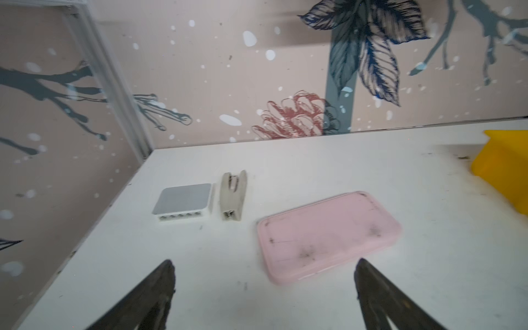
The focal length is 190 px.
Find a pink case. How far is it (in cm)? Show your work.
Pixel: (323, 234)
Edge pixels: (262, 254), (391, 215)
Apparent size = √((391 - 262)² + (254 - 215)²) = 135 px
True size ≈ 20.0 cm
Distance = focal length × true size / apparent size = 190 × 20.0 / 135 = 28.1 cm
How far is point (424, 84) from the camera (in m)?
0.520
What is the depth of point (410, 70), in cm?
50.1
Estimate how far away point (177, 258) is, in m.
0.284
